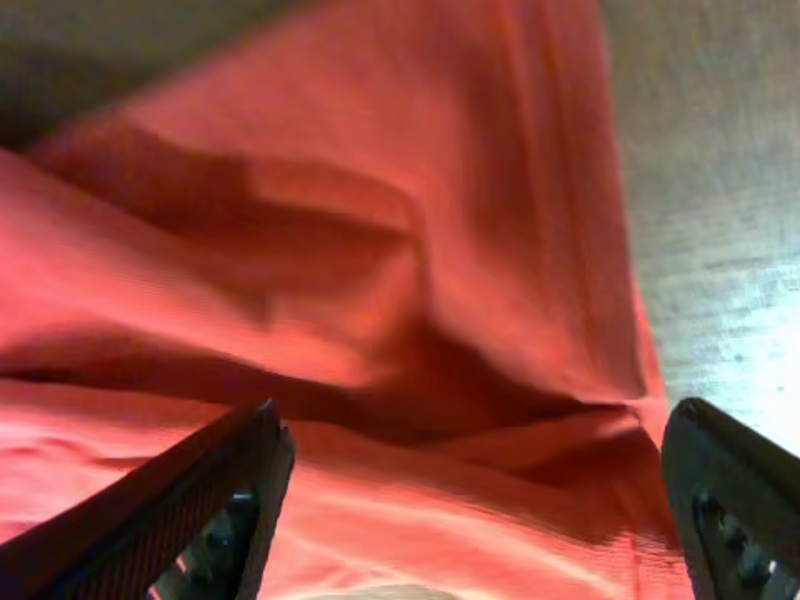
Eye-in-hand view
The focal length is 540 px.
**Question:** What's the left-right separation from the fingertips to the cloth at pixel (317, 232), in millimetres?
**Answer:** left 36 mm

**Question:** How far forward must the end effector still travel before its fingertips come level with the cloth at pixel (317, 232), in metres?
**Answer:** 0.047 m

